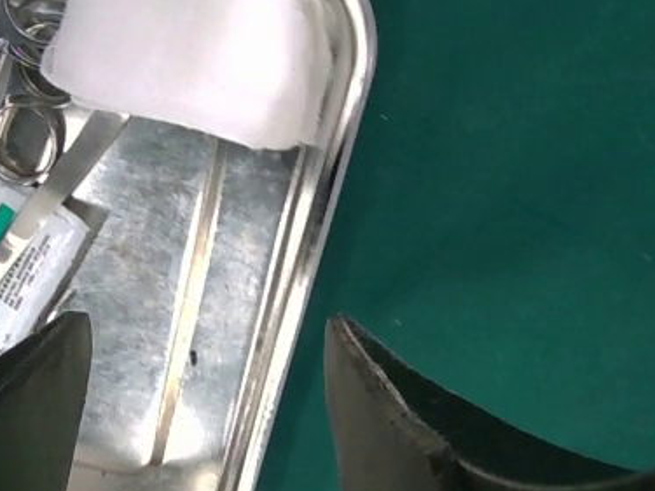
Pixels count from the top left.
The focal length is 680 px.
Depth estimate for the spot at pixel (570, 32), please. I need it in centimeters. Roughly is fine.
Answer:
Its depth is about 21 cm.
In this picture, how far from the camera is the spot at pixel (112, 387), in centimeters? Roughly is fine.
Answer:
It's about 25 cm away.
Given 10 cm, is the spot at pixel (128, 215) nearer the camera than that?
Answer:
No.
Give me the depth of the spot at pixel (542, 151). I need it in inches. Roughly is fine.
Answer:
9 in, roughly.
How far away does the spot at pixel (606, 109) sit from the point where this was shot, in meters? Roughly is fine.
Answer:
About 0.22 m from the camera.
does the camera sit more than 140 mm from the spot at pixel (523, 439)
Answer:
No.
